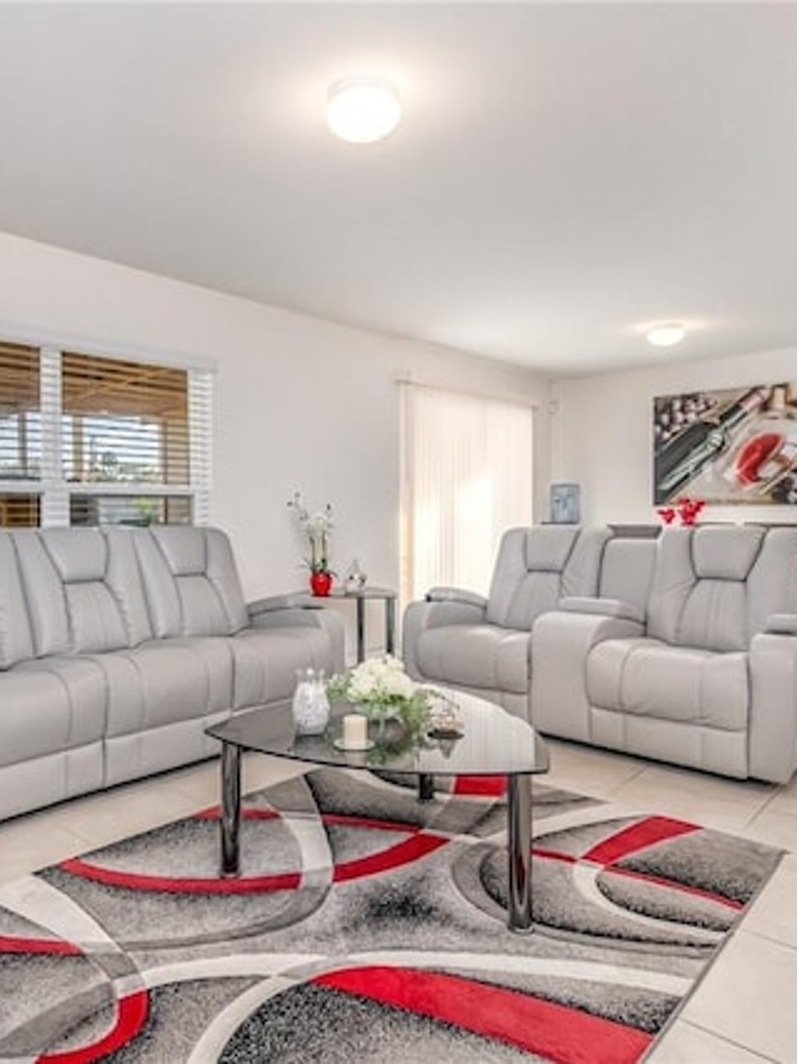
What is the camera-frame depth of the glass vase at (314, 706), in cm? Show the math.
Edge pixels: (311, 667), (311, 736)
Actual size across the line of sight ≈ 22.2 cm
Size in pixels = 736 - 667 = 69 px
Focal length ≈ 770 px
Distance = focal length * actual size / size in pixels = 770 * 22.2 / 69 = 247.7 cm
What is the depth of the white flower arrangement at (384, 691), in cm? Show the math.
Edge pixels: (328, 686), (427, 692)
Actual size across the line of sight ≈ 31.4 cm
Size in pixels = sqrt((427 - 328)^2 + (692 - 686)^2) = 99 px
Distance = focal length * actual size / size in pixels = 770 * 31.4 / 99 = 244.2 cm
